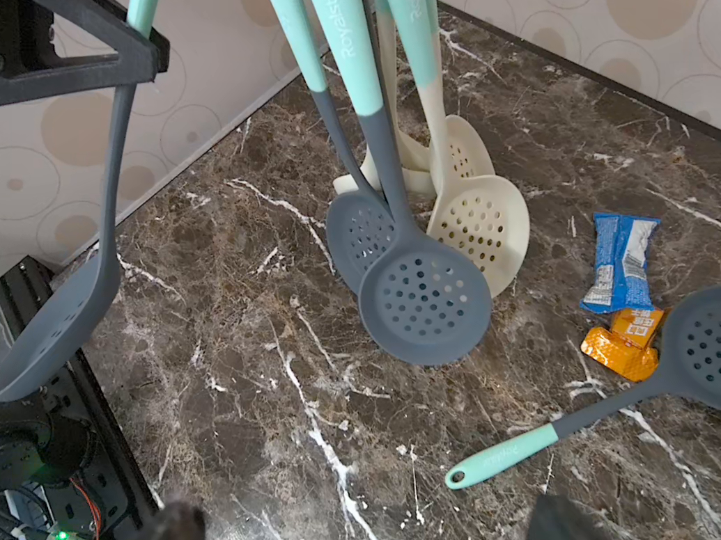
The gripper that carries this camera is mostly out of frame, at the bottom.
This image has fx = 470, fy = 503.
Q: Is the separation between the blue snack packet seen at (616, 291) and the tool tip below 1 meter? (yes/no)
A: Yes.
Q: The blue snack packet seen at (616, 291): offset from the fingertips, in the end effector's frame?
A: Right by 0.237 m, then down by 0.142 m, then forward by 0.327 m.
